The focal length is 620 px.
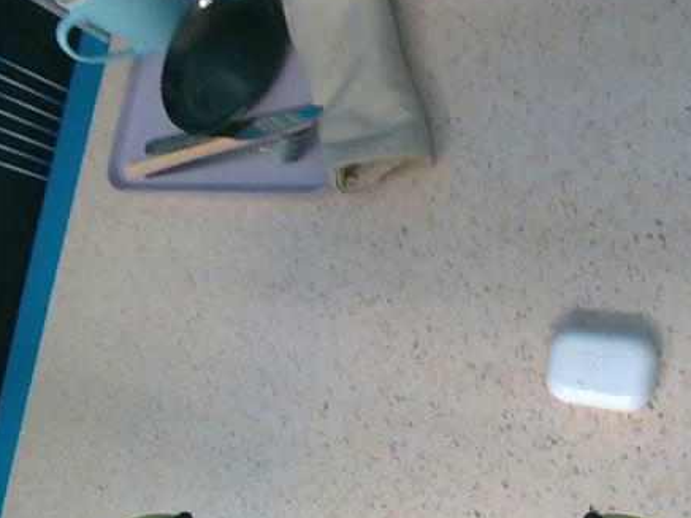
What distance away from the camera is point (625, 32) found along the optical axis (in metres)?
0.395

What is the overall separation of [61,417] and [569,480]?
1.680ft

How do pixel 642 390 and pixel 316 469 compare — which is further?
pixel 316 469

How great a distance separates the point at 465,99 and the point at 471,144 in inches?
1.44

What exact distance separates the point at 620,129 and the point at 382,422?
0.805 ft

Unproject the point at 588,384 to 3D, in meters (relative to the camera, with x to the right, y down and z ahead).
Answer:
(0.136, 0.070, 0.335)

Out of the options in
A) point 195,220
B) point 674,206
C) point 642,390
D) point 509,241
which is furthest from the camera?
point 195,220

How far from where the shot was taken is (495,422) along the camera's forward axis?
380mm

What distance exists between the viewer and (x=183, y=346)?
556 mm

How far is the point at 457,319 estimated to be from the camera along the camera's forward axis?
0.413 meters

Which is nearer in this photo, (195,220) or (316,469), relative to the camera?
(316,469)

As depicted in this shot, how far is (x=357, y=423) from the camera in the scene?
0.436m

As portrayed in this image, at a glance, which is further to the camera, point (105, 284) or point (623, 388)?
point (105, 284)

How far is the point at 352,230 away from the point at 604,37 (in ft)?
0.707

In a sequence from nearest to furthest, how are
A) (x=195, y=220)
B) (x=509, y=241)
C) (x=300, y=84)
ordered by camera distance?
(x=509, y=241) < (x=300, y=84) < (x=195, y=220)

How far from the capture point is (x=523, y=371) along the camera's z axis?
1.239ft

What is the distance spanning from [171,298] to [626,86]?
0.412m

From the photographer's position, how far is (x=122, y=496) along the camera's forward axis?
0.556 metres

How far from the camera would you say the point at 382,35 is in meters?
0.470

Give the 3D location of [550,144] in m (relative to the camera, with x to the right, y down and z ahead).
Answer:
(0.134, -0.074, 0.405)

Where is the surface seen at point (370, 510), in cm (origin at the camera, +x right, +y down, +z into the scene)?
(1.7, 17.4, 41.4)

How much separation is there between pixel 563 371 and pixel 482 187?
142 millimetres

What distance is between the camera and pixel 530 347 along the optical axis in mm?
380
